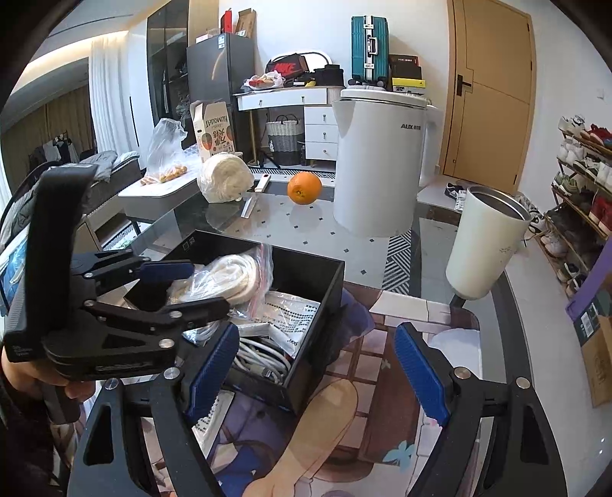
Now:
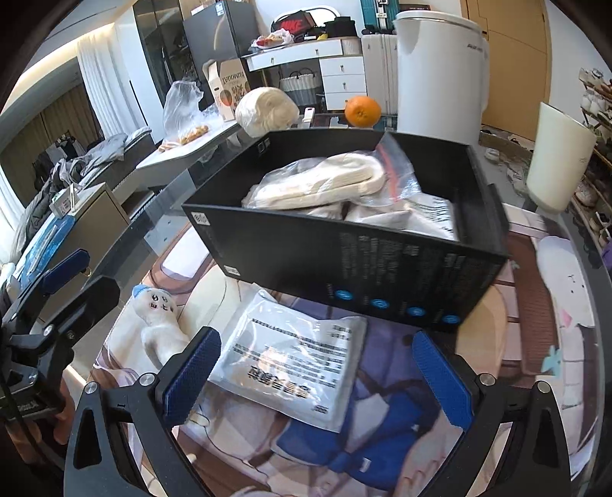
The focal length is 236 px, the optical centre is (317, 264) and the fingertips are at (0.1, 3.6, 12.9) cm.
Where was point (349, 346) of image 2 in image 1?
[216, 409]
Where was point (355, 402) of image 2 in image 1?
[217, 444]
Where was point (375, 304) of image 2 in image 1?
[235, 387]
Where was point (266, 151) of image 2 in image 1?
[190, 248]
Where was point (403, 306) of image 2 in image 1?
[250, 393]
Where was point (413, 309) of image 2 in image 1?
[257, 396]
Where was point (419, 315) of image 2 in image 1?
[263, 400]
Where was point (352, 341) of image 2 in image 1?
[219, 406]
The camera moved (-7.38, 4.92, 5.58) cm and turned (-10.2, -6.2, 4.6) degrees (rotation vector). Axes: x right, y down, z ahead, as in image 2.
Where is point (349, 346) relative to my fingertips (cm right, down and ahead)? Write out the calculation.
Match in image 1: (216, 409)
Lens distortion: too large to triangulate
Estimated depth ~ 12.5 cm
Right of the camera ~ 1.8 cm
Down from the camera ~ 4.5 cm
From the fingertips = (right, down, depth) - fingertips = (1.8, 4.5, 12.5) - (0.1, 3.6, 12.9) = (1.7, 0.9, -0.4) cm
Between the fingers? yes
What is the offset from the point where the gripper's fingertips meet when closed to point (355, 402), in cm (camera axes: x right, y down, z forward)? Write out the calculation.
Match in image 1: (217, 444)
Lens distortion: too large to triangulate
Estimated depth ~ 11.0 cm
Right of the camera ~ 2.1 cm
Down from the camera ~ 7.4 cm
From the fingertips = (right, down, depth) - fingertips = (2.1, 7.4, 11.0) - (0.1, 3.6, 12.9) = (2.0, 3.8, -1.9) cm
Between the fingers? no
